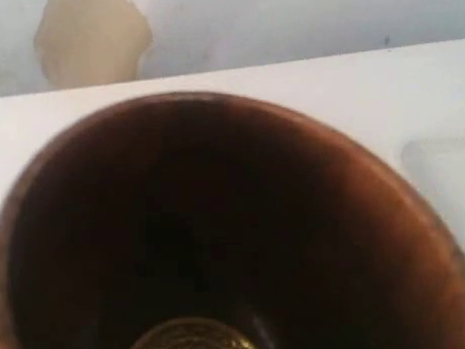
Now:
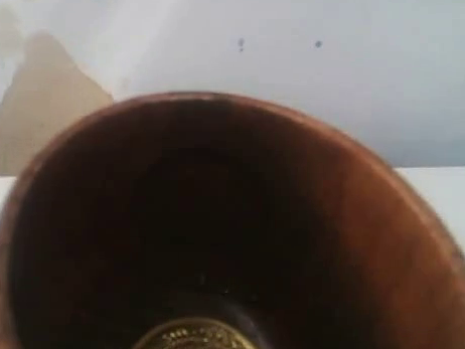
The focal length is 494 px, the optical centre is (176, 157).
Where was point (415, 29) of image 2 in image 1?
out of view
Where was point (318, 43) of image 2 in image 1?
out of view
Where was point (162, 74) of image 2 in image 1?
out of view
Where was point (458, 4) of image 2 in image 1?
out of view
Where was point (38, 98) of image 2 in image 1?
[73, 11]
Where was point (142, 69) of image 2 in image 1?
out of view
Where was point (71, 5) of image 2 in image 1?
out of view
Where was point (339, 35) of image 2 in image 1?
out of view
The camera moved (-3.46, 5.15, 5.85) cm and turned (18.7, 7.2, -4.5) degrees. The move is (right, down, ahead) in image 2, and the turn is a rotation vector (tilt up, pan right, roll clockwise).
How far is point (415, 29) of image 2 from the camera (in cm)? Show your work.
Same point in image 1: out of view, so can't triangulate
Depth ≈ 38.8 cm
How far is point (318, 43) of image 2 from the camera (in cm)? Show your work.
Same point in image 1: out of view, so can't triangulate
Depth ≈ 38.2 cm
